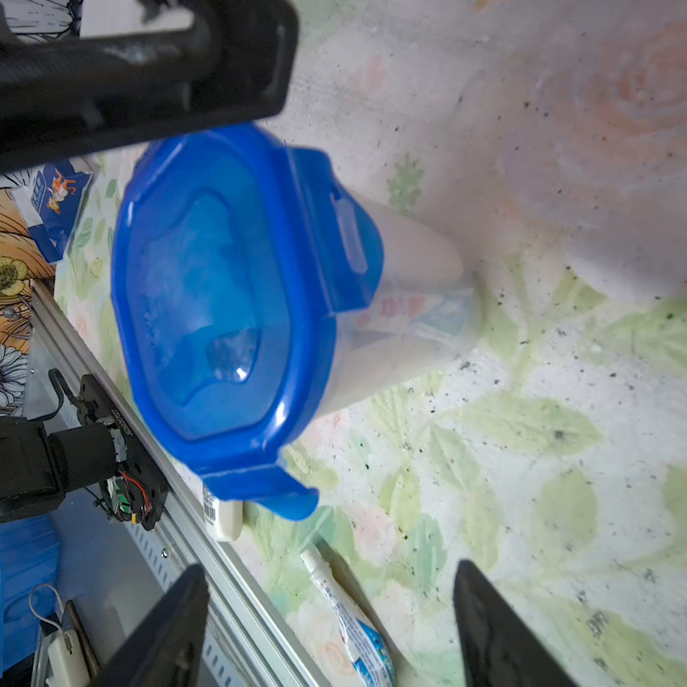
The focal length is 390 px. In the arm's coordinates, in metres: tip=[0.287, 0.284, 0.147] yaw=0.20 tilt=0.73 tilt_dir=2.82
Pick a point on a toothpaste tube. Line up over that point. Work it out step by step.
Toothpaste tube: pixel (366, 650)
Going straight down, the gripper lands at: (490, 436)
Offset right in the image: about -0.065 m
Offset up in the image: about -0.142 m
Image right, in the arm's axes = (cos(yaw), sin(yaw)) = (cos(0.20), sin(0.20)) = (0.980, 0.199)
Image up, in the arm's axes = (-sin(yaw), cos(yaw)) = (-0.199, 0.980)
Move = offset right * image right + offset up * image up = -0.065 * (0.980, 0.199) + (-0.142) * (-0.199, 0.980) = (-0.035, -0.152) m
Target = tip + move = (0.287, 0.284) + (-0.035, -0.152) = (0.252, 0.132) m
Distance to move = sqrt((-0.035)^2 + (-0.152)^2) = 0.156 m
Lined up before moving (within 0.02 m)? 0.156 >= 0.02, so no
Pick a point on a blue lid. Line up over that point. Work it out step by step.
Blue lid: pixel (248, 251)
Going straight down, the gripper lands at: (490, 436)
Offset right in the image: about -0.015 m
Offset up in the image: about 0.073 m
Image right, in the arm's axes = (cos(yaw), sin(yaw)) = (cos(0.20), sin(0.20)) = (0.980, 0.199)
Image up, in the arm's axes = (-sin(yaw), cos(yaw)) = (-0.199, 0.980)
Move = offset right * image right + offset up * image up = -0.015 * (0.980, 0.199) + 0.073 * (-0.199, 0.980) = (-0.029, 0.069) m
Target = tip + move = (0.287, 0.284) + (-0.029, 0.069) = (0.258, 0.353) m
Distance to move = sqrt((-0.029)^2 + 0.069^2) = 0.075 m
Lined up before moving (within 0.02 m)? 0.075 >= 0.02, so no
